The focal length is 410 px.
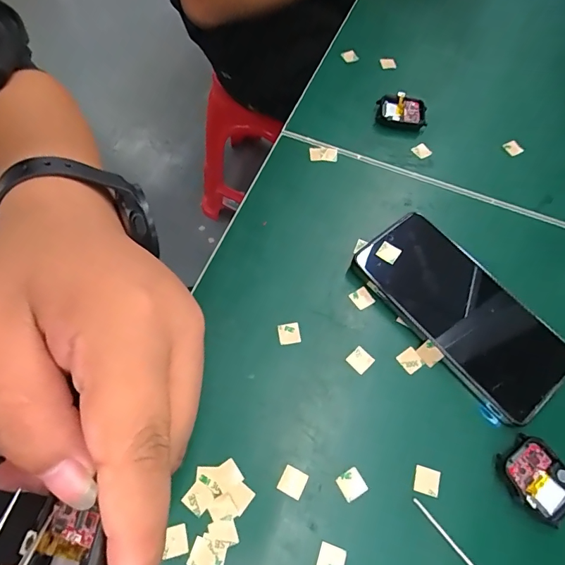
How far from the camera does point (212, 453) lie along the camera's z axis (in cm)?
26.4

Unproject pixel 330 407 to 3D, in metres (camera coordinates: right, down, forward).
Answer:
(0.033, 0.085, 0.281)

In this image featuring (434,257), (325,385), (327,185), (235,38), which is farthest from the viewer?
(235,38)

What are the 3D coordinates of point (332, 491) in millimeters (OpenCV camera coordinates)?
(31, 131, 258)

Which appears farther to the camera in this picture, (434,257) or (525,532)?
(434,257)

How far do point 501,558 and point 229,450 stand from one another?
173 mm

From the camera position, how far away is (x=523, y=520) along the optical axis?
252 millimetres

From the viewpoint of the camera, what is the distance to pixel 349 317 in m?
0.31

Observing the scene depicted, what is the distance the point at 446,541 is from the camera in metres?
0.25

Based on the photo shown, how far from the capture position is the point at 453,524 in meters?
0.25

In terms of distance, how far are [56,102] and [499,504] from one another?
1.296 feet

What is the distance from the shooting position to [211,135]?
976 mm

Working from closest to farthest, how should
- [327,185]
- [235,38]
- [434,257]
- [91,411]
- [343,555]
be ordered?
1. [91,411]
2. [343,555]
3. [434,257]
4. [327,185]
5. [235,38]

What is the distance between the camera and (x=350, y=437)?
0.27 m

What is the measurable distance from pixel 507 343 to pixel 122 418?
0.958ft

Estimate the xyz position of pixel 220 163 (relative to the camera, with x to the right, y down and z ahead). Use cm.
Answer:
(-15.4, -29.5, 101.8)

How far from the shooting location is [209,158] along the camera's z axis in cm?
102.7

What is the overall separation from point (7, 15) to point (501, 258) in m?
0.43

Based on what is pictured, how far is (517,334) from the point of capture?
1.021ft

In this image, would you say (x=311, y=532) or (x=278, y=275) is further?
(x=278, y=275)

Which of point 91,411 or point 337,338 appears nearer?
point 91,411

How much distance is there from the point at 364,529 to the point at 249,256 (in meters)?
0.20
